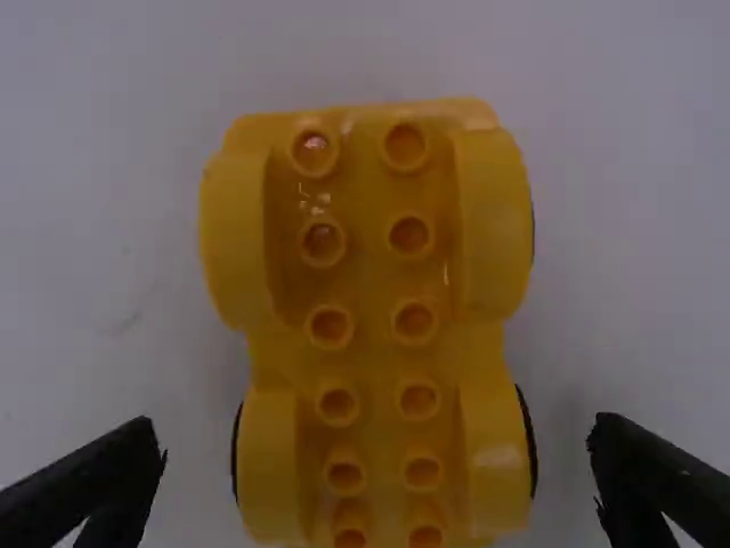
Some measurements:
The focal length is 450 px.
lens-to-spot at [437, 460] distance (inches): 3.2
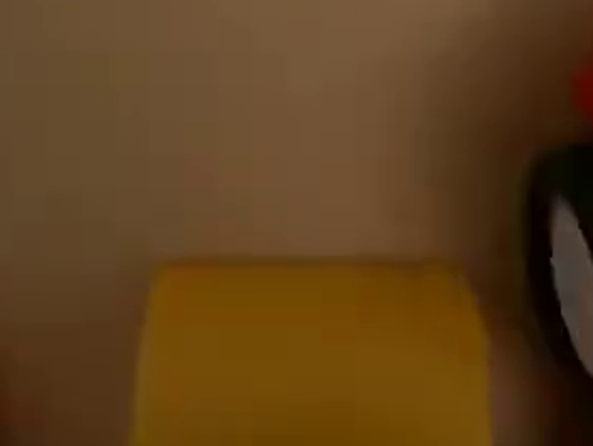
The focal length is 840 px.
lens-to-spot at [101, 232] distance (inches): 3.4
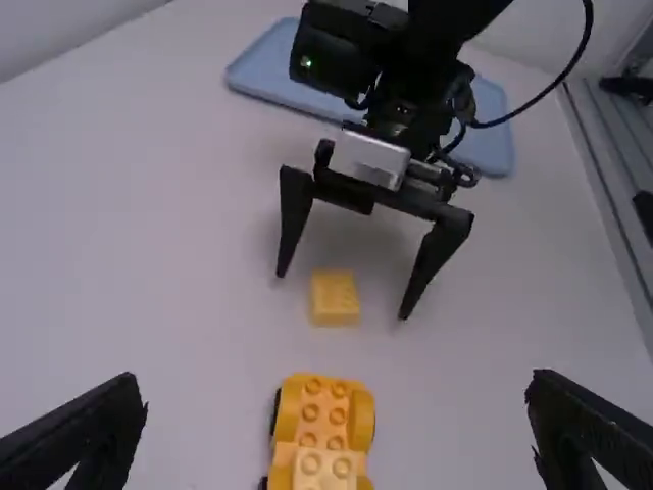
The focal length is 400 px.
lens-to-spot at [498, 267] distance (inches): 15.2
